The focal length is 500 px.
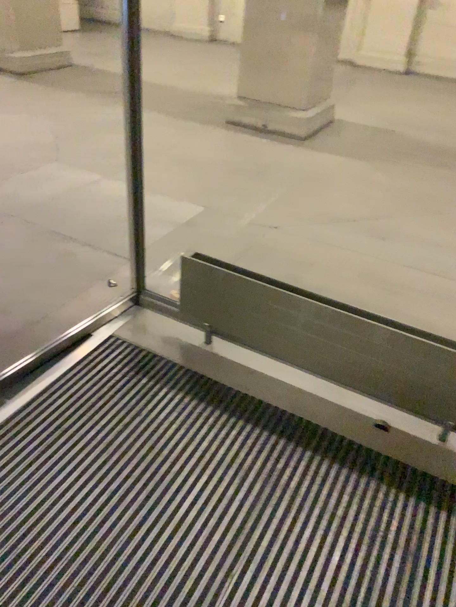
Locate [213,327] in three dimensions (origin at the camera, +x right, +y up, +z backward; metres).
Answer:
(-0.06, -0.13, -2.15)

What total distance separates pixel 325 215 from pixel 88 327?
186 cm

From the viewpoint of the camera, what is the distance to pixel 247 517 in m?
1.51

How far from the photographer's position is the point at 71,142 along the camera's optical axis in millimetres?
4203

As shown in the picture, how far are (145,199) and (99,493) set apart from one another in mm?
2197

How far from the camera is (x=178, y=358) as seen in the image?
6.83 feet

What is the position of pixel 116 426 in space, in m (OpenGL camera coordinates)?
(-0.39, -0.46, -1.76)

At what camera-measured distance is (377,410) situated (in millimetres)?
1919

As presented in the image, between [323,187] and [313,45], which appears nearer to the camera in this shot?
[323,187]

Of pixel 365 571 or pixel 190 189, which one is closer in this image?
pixel 365 571

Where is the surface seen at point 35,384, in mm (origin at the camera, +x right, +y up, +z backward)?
(-719, -328, -1890)

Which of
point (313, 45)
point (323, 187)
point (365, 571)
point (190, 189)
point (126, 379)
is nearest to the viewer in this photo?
point (365, 571)

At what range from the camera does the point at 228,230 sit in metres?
3.09

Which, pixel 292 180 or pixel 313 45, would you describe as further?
pixel 313 45

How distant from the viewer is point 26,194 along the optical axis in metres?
3.27

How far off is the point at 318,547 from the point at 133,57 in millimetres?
1718

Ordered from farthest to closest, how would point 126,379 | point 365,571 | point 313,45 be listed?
point 313,45
point 126,379
point 365,571

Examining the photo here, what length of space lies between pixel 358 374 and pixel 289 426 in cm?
32

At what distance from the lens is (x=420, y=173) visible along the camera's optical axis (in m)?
4.21

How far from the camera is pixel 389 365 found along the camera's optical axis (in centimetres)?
175

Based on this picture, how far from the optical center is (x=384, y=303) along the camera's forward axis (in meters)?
2.53

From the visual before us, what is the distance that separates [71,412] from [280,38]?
3.91m

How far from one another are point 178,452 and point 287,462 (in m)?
0.37
